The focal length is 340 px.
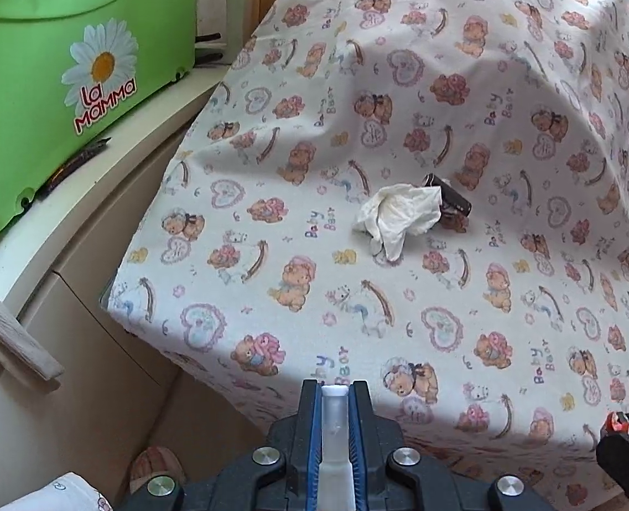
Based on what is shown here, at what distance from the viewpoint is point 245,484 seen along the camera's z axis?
0.060m

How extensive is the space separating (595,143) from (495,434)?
27.5 centimetres

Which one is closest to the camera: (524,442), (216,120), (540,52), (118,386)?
(524,442)

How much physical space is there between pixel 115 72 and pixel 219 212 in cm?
22.5

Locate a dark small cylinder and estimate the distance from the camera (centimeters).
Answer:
[452,196], 27.2 centimeters

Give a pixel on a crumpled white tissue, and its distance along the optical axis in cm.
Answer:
(402, 213), 26.8 cm

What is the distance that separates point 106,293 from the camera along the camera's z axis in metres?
0.227

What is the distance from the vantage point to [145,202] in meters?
0.366

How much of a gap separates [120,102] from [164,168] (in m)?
0.104

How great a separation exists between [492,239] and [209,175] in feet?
0.879

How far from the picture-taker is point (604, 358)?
213 mm

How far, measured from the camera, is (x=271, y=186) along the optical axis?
0.304 metres

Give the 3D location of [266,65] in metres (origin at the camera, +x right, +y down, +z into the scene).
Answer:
(-0.055, -0.215, 0.338)

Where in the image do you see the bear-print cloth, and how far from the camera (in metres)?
(499, 277), 0.259 metres

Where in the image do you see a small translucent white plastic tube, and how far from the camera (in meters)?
[336, 454], 0.106 meters

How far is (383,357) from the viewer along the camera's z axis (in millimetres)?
207

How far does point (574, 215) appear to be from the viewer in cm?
28.2

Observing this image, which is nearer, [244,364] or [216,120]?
[244,364]

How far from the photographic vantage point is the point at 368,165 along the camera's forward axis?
31.1 centimetres

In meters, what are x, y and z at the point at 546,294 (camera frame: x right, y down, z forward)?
(0.207, 0.028, 0.252)

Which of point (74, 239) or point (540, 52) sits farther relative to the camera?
point (74, 239)
